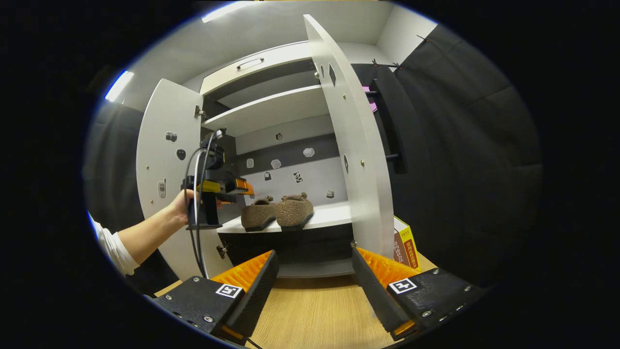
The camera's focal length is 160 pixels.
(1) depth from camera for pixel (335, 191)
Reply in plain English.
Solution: The photo places pixel (335, 191) at a depth of 28 inches.
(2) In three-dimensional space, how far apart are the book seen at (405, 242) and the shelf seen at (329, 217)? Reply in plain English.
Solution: The vector from the book seen at (405, 242) to the shelf seen at (329, 217) has a length of 11 inches.
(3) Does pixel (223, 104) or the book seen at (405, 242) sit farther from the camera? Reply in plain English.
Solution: Looking at pixel (223, 104) and the book seen at (405, 242), the one further back is pixel (223, 104).
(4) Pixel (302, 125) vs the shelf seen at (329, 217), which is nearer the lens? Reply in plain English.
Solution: Comparing pixel (302, 125) with the shelf seen at (329, 217), the nearer to the camera is the shelf seen at (329, 217).
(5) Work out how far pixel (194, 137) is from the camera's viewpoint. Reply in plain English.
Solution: From the lens, pixel (194, 137) is about 17 inches away.
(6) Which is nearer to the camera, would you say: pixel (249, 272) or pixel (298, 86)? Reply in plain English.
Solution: In this photo, of pixel (249, 272) and pixel (298, 86), the one closer to the camera is pixel (249, 272).
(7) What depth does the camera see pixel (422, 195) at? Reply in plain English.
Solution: The range from the camera to pixel (422, 195) is 27 inches.
